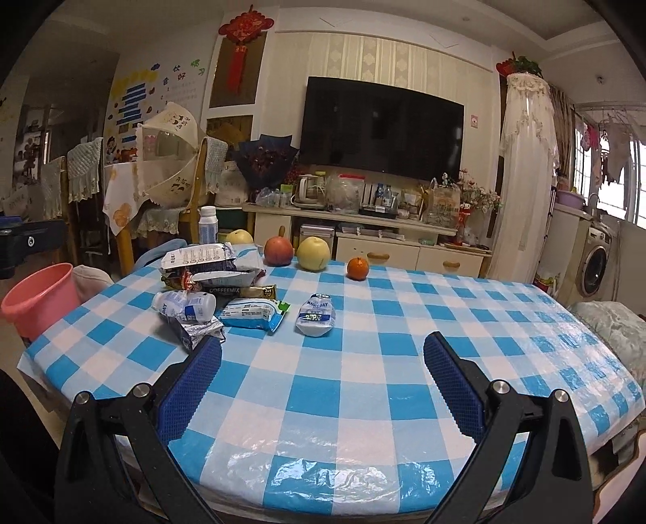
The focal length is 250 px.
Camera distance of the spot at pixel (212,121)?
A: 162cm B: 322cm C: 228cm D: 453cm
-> A: 162cm
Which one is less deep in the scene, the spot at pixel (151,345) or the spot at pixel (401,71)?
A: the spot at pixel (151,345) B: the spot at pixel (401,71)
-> A: the spot at pixel (151,345)
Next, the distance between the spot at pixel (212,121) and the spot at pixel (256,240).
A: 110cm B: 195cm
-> A: 110cm
